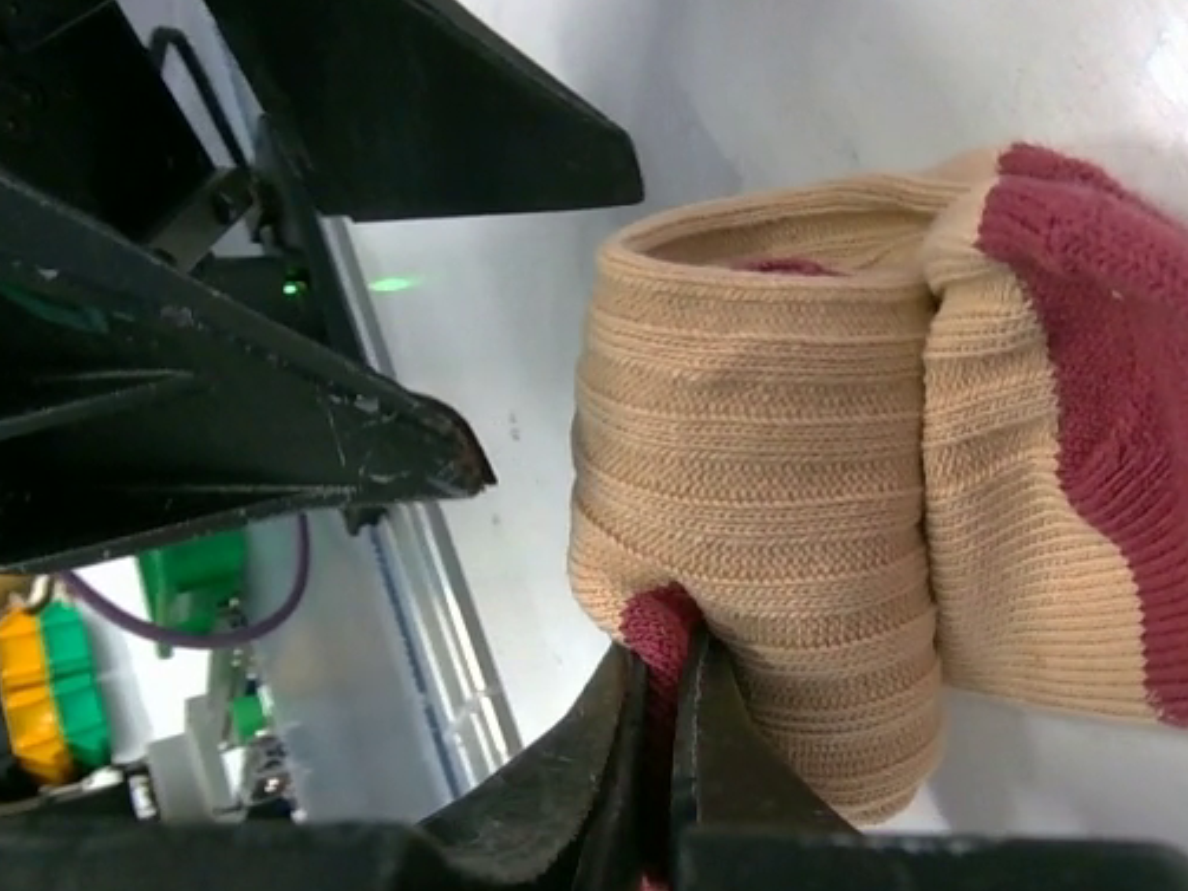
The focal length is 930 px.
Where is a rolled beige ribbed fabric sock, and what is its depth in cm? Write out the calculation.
Position in the image: (877, 523)
Opposite edges: (574, 467), (924, 496)
Apparent size = √((924 − 574)² + (496 − 467)²) = 351 px
Real size ≈ 5.2 cm
Depth = focal length × real size / apparent size = 930 × 5.2 / 351 = 13.8 cm
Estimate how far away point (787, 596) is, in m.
0.127
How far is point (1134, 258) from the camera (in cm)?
9.2
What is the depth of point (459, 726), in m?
0.385
